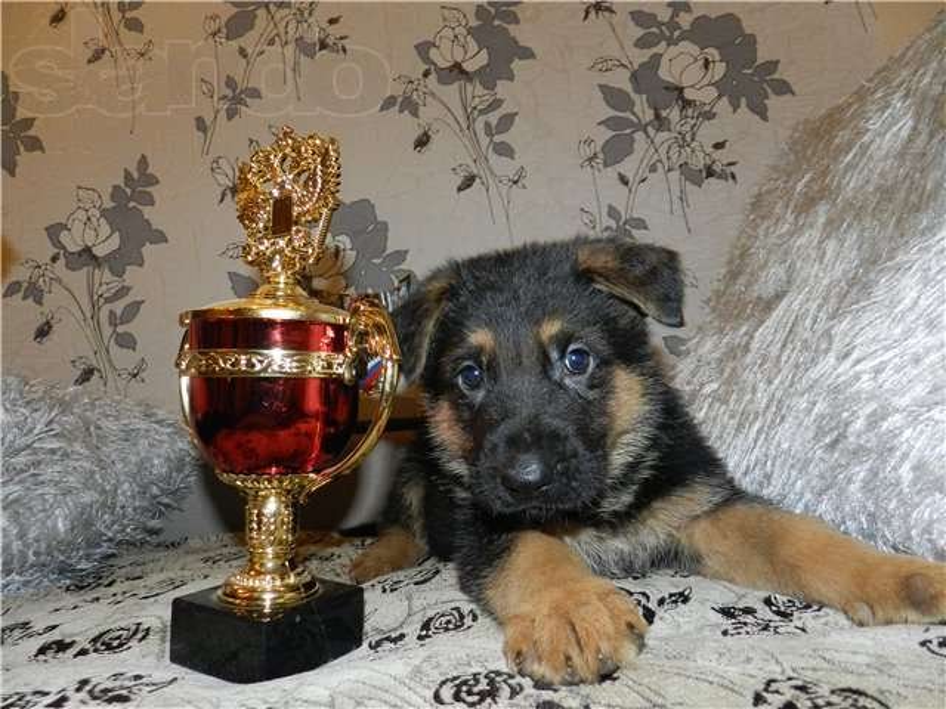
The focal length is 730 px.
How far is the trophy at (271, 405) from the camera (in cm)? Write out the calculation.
Edges: (292, 129), (278, 678)
True size ≈ 24.7 cm
Size in pixels = √((292 − 278)² + (678 − 129)²) = 549 px
Distance from the camera = focal length × true size / size in pixels = 730 × 24.7 / 549 = 32.8 cm
